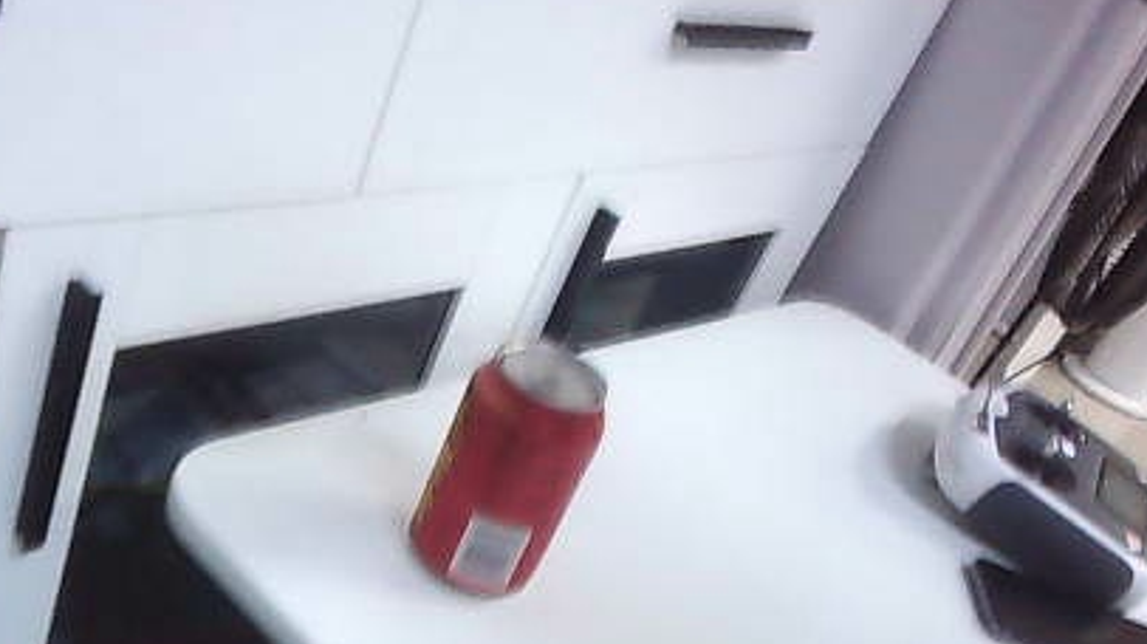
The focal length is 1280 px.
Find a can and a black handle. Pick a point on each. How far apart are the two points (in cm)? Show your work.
Can: at (526, 425), depth ≈ 54.9 cm
Black handle: at (80, 303), depth ≈ 55.7 cm
Gap in the image plane ≈ 20.0 cm
Depth gap = 55.7 - 54.9 = 0.8 cm
Distance = √(gap in the image plane² + depth gap²) = √(20.0² + 0.8²) = 20.0 cm
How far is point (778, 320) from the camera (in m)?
1.001
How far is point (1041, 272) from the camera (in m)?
1.155
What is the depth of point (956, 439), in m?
0.833
